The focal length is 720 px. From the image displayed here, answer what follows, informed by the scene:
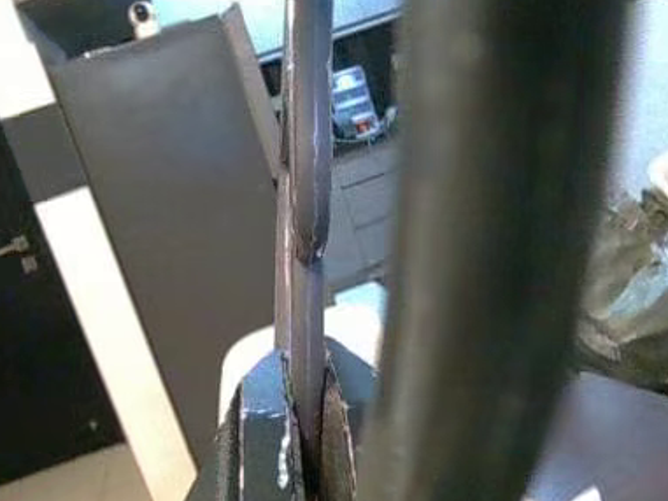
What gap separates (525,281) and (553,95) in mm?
14

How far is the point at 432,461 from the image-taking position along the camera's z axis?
6.4cm

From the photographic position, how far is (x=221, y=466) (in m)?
0.078

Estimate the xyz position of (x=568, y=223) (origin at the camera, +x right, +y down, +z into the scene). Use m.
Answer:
(0.018, -0.002, 0.058)

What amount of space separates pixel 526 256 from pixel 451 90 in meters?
0.014

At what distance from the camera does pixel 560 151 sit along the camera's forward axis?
55mm

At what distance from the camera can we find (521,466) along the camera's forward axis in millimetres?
63

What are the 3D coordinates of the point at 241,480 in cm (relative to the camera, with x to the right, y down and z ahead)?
(-1.0, 2.5, 7.5)

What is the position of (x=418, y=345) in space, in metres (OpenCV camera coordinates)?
(0.007, 0.008, 0.062)

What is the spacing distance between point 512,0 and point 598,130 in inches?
0.49

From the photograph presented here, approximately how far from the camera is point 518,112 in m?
0.054

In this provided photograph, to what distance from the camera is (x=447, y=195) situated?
57mm

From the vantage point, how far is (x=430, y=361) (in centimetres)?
6.1

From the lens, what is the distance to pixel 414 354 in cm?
6.2

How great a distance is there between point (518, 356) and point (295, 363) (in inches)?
1.45

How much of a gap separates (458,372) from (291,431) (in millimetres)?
29

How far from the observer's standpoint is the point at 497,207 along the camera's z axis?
0.056 m
